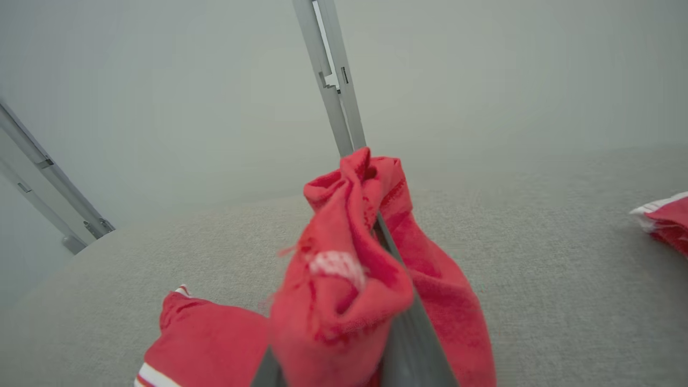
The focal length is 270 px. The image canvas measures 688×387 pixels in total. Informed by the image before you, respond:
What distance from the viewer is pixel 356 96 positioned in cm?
61.0

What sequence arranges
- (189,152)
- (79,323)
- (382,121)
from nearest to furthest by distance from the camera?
(79,323), (382,121), (189,152)

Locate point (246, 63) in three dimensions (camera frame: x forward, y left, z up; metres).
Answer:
(0.614, 0.225, 0.298)

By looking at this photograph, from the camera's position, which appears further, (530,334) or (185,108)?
(185,108)

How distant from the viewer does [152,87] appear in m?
0.685

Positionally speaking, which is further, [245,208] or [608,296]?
[245,208]

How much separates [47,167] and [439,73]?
1292mm

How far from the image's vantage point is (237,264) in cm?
31.8

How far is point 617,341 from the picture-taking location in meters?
0.158

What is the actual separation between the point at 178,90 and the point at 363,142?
0.497 metres

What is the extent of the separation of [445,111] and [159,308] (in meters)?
0.616

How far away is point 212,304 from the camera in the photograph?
0.739 feet

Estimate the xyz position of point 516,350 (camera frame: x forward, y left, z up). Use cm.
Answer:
(17.1, -11.5, -10.6)

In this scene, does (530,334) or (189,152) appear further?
(189,152)

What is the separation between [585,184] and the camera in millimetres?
288

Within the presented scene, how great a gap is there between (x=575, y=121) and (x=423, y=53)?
1.201 ft

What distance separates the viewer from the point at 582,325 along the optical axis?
0.171 meters

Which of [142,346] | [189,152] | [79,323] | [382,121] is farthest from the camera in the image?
[189,152]

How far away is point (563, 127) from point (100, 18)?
110.4 cm

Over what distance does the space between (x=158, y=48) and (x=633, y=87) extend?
1051 millimetres

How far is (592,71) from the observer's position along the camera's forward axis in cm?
50.3

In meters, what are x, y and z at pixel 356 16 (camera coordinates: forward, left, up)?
(0.524, -0.027, 0.348)

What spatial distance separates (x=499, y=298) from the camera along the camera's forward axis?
203mm
